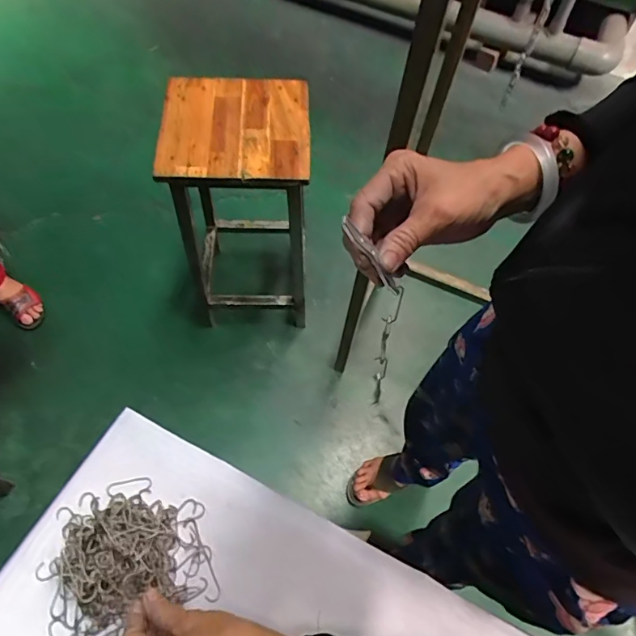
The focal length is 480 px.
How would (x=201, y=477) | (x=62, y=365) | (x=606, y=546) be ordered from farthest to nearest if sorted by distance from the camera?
(x=62, y=365), (x=201, y=477), (x=606, y=546)

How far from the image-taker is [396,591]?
0.45 m

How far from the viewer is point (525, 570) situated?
0.45 metres

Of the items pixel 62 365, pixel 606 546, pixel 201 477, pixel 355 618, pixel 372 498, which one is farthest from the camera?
pixel 62 365

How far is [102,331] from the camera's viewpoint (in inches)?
53.21

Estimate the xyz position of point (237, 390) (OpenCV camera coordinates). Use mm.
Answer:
(-217, 195, 1295)

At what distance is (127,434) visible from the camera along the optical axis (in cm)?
50.3

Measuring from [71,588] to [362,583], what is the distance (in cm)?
26.1

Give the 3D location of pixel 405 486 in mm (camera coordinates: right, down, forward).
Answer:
(220, 423, 1204)

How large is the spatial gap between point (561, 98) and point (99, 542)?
8.033ft

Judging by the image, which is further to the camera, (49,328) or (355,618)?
(49,328)

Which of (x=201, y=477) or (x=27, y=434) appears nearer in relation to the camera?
(x=201, y=477)

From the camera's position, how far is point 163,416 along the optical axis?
3.933ft

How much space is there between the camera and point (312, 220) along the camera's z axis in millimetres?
1553

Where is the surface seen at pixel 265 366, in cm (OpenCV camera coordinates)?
(-14.8, 13.5, 134.4)

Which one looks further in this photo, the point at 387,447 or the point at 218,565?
the point at 387,447

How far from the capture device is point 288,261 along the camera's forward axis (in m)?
1.50

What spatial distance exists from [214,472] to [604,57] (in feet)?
8.15

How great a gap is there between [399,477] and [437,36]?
988 millimetres

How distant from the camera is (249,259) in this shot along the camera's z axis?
150.3 centimetres

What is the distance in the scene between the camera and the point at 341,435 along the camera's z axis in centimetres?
131.6

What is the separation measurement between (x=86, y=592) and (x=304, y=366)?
988 millimetres

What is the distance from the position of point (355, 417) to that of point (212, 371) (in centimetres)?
41.8
